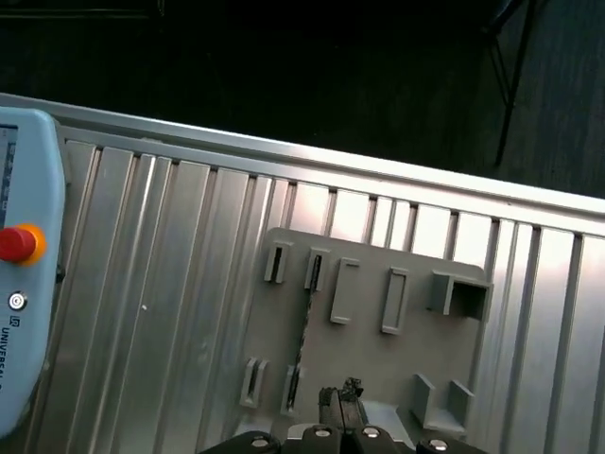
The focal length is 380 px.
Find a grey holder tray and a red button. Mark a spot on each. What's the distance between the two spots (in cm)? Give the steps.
Grey holder tray: at (395, 317), depth ≈ 35.0 cm
Red button: at (17, 241), depth ≈ 30.2 cm
Offset in the image plane ≈ 32.8 cm
Depth offset = 35.0 - 30.2 = 4.8 cm
Total distance = √(offset in the image plane² + depth offset²) = √(32.8² + 4.8²) = 33.1 cm
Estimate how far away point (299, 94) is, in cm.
118.8
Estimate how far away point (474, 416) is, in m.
0.355
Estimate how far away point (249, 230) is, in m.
0.361
